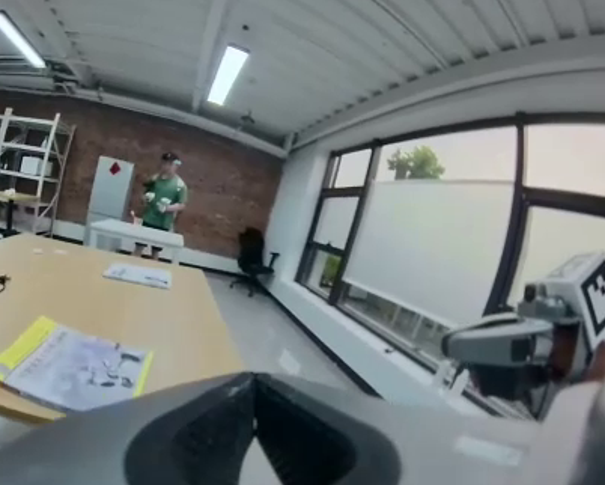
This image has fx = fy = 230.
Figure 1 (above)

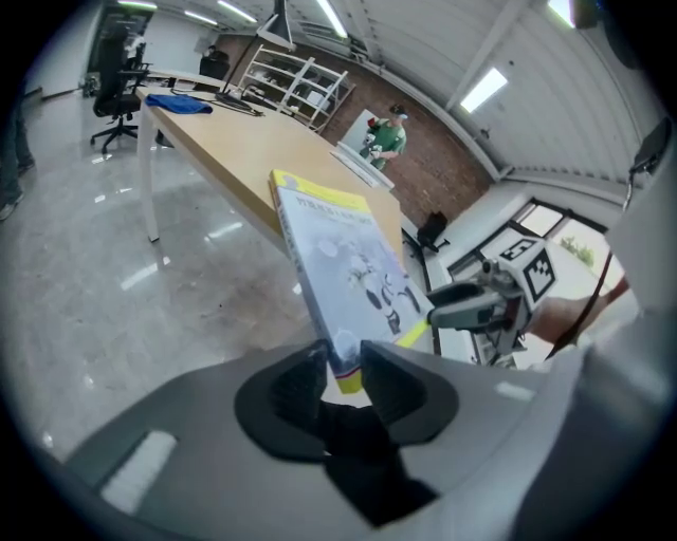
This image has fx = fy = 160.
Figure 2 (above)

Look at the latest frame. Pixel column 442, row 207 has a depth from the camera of 9.9 ft.
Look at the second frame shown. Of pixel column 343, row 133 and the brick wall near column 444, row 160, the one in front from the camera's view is the brick wall near column 444, row 160.
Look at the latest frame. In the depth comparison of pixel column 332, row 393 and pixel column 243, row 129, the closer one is pixel column 243, row 129.
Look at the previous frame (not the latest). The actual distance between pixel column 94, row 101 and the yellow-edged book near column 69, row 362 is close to 14.0 ft.
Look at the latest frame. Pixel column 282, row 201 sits 0.5 ft from the camera.
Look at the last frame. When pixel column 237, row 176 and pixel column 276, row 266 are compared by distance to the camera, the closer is pixel column 237, row 176.
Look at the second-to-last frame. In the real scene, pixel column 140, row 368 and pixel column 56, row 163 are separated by 13.3 ft, point to point.
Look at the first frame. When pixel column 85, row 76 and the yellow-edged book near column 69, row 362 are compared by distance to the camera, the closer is the yellow-edged book near column 69, row 362.
